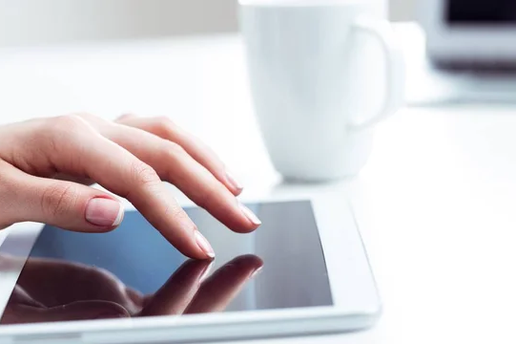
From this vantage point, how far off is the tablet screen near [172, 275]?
59.7 cm
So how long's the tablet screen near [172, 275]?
15.5 cm
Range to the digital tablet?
58.8 cm
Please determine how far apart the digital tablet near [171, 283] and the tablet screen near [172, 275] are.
1.0 cm
